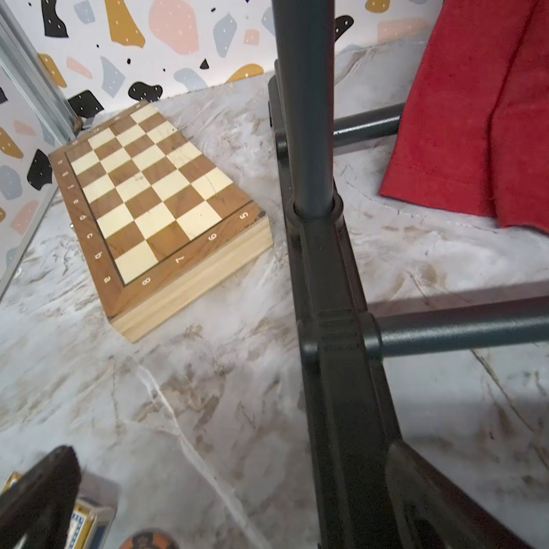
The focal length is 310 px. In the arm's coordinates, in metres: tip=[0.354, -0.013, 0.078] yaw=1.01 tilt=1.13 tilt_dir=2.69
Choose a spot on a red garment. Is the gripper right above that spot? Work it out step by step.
Red garment: pixel (538, 138)
Spot straight below the gripper: (263, 485)
Gap right in the picture ~ 0.186 m
Gap up in the picture ~ 0.166 m
Picture right, in the arm's axes = (cos(yaw), sin(yaw)) = (cos(1.01), sin(1.01)) = (0.532, 0.847)
Picture up, in the arm's axes = (-sin(yaw), cos(yaw)) = (-0.847, 0.532)
Move = gap right * picture right + gap up * picture up = 0.186 * (0.532, 0.847) + 0.166 * (-0.847, 0.532) = (-0.042, 0.246) m
Target = tip + move = (0.354, -0.013) + (-0.042, 0.246) = (0.312, 0.233) m
Distance to move = sqrt((-0.042)**2 + 0.246**2) = 0.250 m
Lined up (within 0.02 m)? 0.250 >= 0.02, so no
